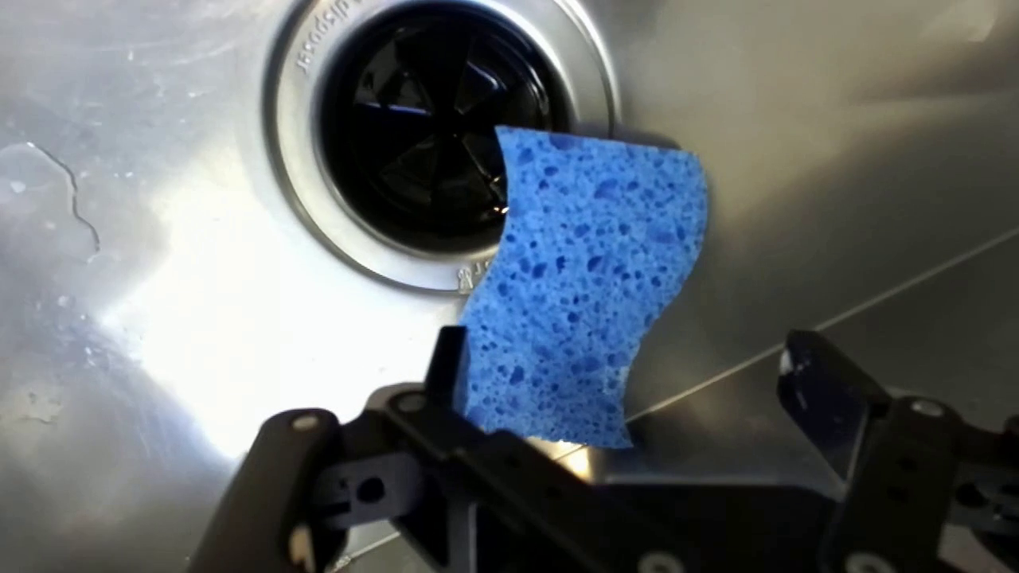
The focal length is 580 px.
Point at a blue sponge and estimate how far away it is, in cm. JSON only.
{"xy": [603, 235], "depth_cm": 19.6}
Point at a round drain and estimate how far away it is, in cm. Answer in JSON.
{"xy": [443, 76], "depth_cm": 22.3}
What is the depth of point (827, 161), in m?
0.21
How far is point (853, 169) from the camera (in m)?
0.21
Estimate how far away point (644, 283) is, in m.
0.20
